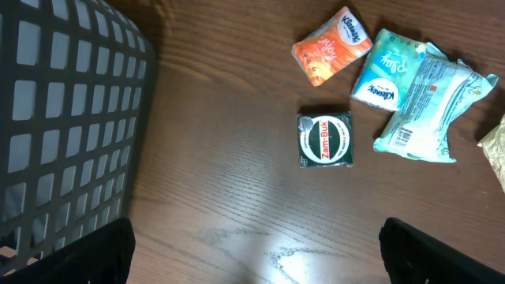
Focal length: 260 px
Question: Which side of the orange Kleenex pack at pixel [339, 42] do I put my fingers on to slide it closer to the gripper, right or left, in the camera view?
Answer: right

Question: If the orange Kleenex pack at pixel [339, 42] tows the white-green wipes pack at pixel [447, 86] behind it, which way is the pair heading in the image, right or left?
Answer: left

